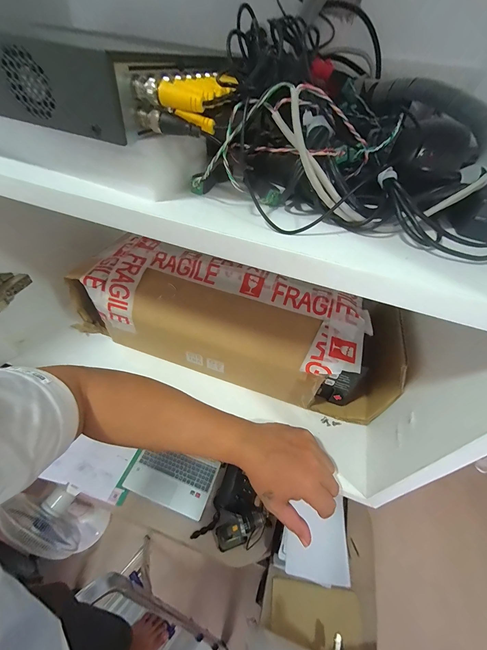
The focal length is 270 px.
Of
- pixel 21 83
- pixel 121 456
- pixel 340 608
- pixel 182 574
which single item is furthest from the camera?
pixel 182 574

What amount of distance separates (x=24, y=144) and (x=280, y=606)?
141.6cm

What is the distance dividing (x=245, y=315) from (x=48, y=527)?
5.339 feet

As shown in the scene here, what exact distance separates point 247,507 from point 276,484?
37.86 inches

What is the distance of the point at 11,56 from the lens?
0.525 ft

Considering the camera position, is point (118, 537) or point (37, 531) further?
point (118, 537)

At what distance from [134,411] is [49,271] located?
0.329 m

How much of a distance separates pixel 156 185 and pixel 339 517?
1251mm

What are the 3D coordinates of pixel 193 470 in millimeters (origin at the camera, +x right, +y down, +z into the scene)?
(-221, 644, 1176)

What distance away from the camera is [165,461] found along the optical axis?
119.7 cm

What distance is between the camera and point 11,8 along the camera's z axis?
22.4cm

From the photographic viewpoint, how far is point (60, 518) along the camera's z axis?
1.431 meters

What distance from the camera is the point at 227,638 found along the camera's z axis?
1.349 m

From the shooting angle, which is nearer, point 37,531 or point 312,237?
point 312,237

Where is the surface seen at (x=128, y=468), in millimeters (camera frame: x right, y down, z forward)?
(-502, 626, 1161)

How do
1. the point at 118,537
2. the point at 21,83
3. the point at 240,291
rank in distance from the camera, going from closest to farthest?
the point at 21,83 → the point at 240,291 → the point at 118,537

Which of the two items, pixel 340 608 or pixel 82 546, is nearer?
pixel 340 608

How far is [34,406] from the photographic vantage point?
0.254 metres

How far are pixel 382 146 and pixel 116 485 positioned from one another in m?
1.380

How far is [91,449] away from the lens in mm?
1193

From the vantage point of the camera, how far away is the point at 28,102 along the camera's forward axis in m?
0.173

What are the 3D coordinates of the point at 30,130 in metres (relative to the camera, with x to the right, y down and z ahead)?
(-0.156, -0.143, 0.194)

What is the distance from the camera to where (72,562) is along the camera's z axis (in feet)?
5.128
